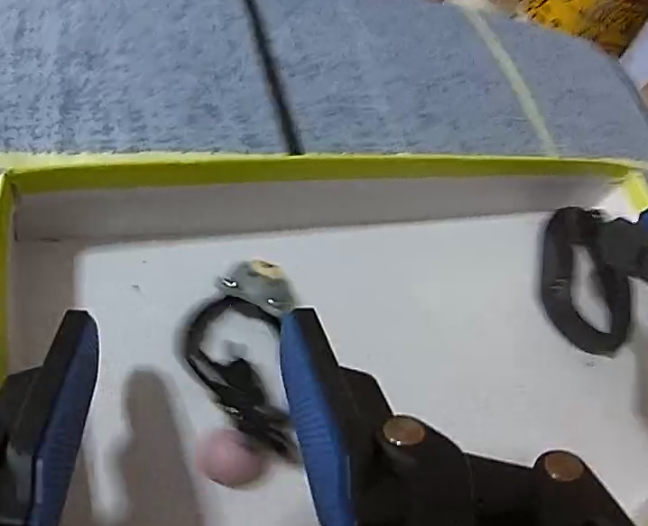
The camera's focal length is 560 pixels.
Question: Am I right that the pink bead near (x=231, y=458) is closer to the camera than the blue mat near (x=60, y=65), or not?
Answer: Yes.

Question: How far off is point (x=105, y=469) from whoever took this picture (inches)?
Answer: 5.1 in from the camera.

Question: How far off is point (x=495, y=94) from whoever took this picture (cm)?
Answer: Close to 28.0 cm.

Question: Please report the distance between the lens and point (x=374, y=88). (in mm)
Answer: About 240 mm.

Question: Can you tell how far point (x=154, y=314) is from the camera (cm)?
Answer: Around 15.4 cm.

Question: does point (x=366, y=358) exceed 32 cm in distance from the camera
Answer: No.

